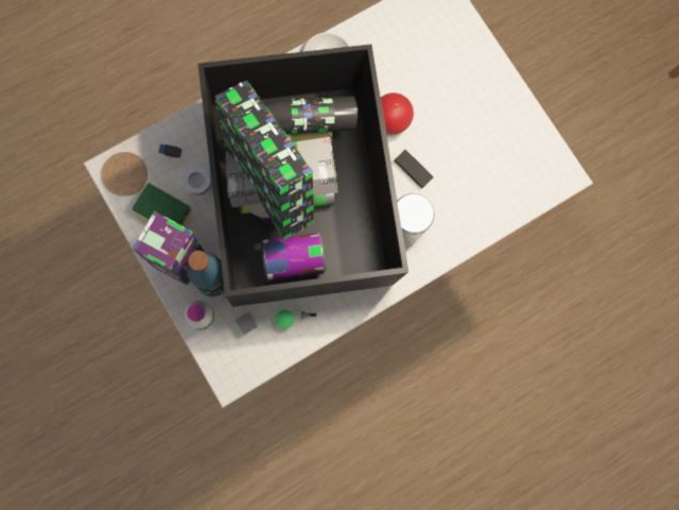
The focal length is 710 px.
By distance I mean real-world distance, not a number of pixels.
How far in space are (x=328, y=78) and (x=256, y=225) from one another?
0.999 ft

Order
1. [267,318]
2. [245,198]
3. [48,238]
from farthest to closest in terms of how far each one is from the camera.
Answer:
[48,238]
[267,318]
[245,198]

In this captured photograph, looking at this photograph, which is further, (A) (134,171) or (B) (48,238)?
(B) (48,238)

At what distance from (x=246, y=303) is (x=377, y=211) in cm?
30.0

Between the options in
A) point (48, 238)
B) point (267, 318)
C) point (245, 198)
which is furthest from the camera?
point (48, 238)

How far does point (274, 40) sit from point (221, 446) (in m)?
1.33

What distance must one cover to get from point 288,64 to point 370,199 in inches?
11.61

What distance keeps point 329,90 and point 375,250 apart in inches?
12.74

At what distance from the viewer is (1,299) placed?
217.3 cm

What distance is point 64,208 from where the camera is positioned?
2.24 m

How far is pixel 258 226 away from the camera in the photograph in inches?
52.09

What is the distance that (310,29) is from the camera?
2.41 meters

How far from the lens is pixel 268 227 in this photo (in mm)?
1324

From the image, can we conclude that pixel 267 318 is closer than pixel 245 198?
No

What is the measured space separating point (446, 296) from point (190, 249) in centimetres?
127.6

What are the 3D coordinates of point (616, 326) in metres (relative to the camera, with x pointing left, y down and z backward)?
(-0.887, 0.229, -2.316)

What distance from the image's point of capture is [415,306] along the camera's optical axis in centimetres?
227.4

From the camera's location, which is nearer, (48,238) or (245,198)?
(245,198)

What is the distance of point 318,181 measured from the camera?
116.6cm

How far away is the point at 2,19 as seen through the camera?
2.33m

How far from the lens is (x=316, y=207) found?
1.34m

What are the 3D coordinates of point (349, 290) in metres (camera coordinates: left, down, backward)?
(-0.018, 0.065, -1.304)

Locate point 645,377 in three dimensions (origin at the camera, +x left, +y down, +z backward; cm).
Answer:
(-96.9, 38.8, -229.5)
